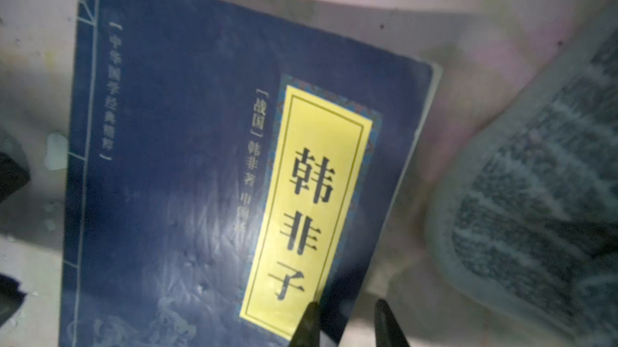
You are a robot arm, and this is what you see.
Q: Based on the wrist camera, what up or down move of the end effector aligns it with the grey striped cloth located at (573,172)? Roughly is fine.
A: up 53 millimeters
Q: By how much, and which way, is the grey striped cloth located at (573,172) off to the side of the gripper? Roughly is fine.
A: right 73 millimeters
Q: Given the gripper's current pointing direction, how far ahead of the fingertips is the grey striped cloth located at (573,172)? Roughly is fine.
A: 5 millimeters
